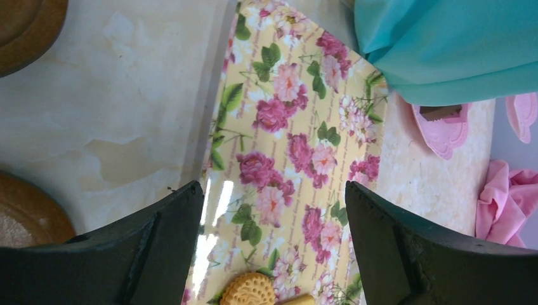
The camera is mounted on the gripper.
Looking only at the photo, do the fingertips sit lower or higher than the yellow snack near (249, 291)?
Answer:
Higher
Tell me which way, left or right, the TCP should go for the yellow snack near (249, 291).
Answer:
Left
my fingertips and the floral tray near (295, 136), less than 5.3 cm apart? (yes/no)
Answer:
No
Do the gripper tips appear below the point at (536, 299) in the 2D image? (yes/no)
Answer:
No
